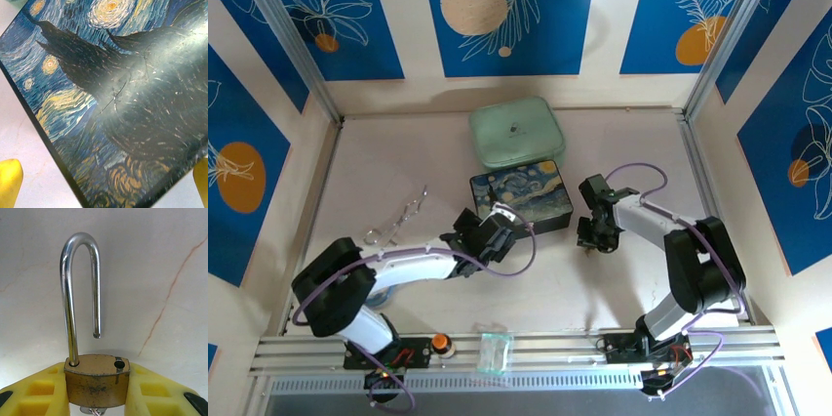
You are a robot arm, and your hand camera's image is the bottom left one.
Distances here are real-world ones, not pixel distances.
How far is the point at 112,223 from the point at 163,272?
0.107 feet

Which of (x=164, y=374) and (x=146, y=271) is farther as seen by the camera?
(x=164, y=374)

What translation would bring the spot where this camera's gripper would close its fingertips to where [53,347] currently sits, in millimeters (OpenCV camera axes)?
(-28, -11, 11)

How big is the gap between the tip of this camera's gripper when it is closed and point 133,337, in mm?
28

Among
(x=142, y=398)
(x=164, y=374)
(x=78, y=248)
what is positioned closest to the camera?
(x=142, y=398)

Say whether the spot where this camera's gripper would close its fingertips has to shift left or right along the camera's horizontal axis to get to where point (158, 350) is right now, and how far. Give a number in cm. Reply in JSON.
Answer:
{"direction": "right", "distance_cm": 3.5}

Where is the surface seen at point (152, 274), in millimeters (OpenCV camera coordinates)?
(24, -18, 84)

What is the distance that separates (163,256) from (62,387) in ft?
0.239

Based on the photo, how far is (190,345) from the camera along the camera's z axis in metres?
0.098

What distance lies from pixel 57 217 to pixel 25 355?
85 mm

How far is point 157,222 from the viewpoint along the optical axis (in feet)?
0.248

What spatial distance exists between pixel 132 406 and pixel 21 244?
8.7 centimetres

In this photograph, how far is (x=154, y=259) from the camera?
81 mm

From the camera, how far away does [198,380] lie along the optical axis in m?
0.106

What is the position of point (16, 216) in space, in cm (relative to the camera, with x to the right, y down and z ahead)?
(-4.1, -4.5, 7.8)

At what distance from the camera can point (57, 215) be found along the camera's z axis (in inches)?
3.01

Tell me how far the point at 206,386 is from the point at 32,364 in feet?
0.369

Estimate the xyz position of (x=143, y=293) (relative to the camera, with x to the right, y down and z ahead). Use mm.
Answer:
(20, -9, 88)

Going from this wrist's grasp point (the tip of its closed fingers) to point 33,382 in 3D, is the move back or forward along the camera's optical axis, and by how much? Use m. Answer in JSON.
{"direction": "back", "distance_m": 0.024}

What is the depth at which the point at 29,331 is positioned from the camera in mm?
102

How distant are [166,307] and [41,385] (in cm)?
7.1

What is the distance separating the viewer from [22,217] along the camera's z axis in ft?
0.255

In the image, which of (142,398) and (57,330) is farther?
(57,330)

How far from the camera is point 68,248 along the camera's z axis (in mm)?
63

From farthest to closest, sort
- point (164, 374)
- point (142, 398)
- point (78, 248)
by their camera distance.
point (164, 374) > point (78, 248) > point (142, 398)

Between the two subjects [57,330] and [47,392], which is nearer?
[47,392]

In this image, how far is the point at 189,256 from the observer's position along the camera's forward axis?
80 mm
